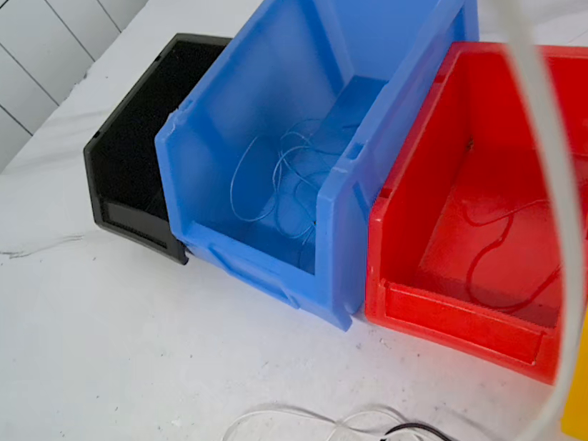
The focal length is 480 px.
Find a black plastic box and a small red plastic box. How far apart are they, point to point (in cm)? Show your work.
Black plastic box: at (119, 159), depth ≈ 43.3 cm
Small red plastic box: at (453, 177), depth ≈ 36.4 cm
Offset across the image ≈ 28.6 cm
Depth offset = 43.3 − 36.4 = 6.9 cm
Distance = √(offset across the image² + depth offset²) = √(28.6² + 6.9²) = 29.4 cm
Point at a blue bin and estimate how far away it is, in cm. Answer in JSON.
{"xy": [281, 141], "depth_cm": 41.2}
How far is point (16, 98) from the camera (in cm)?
63.8
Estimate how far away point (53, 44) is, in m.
0.66
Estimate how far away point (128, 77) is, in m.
0.61
